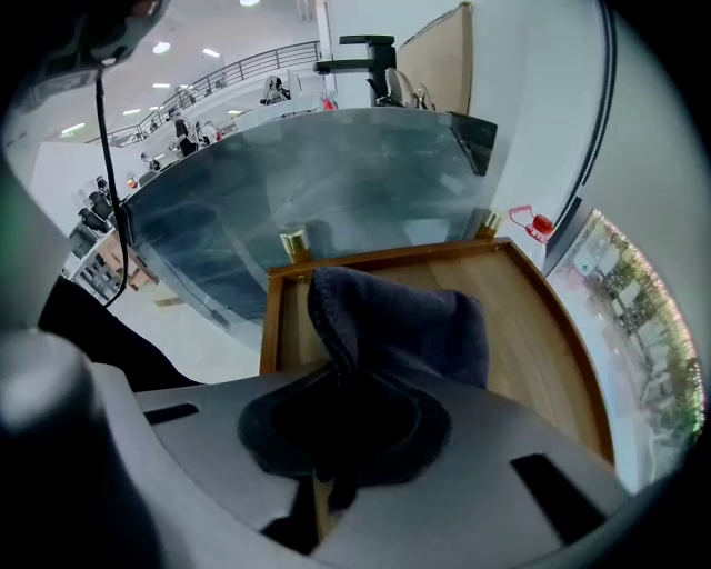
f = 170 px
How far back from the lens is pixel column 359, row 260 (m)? 0.158
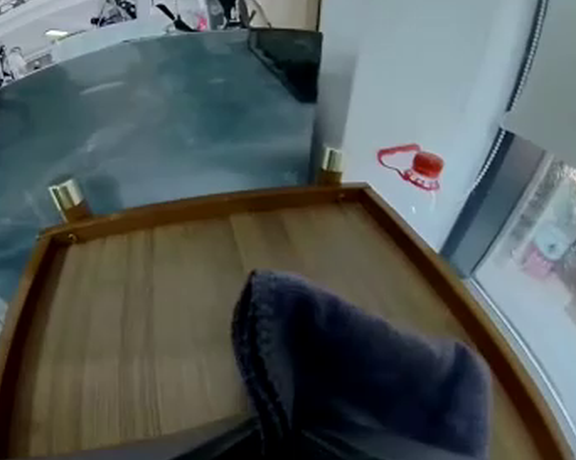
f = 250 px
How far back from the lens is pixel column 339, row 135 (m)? 0.273
